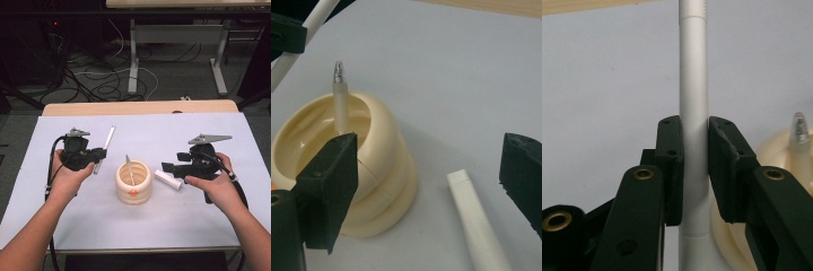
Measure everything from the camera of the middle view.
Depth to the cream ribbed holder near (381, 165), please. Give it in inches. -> 6.4 inches
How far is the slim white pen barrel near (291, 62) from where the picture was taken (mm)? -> 226 millimetres
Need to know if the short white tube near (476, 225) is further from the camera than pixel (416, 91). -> no
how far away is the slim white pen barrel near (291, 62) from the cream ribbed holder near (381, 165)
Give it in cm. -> 14.0 centimetres
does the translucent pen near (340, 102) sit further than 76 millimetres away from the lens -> yes
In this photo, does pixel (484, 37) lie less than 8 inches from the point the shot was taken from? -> no
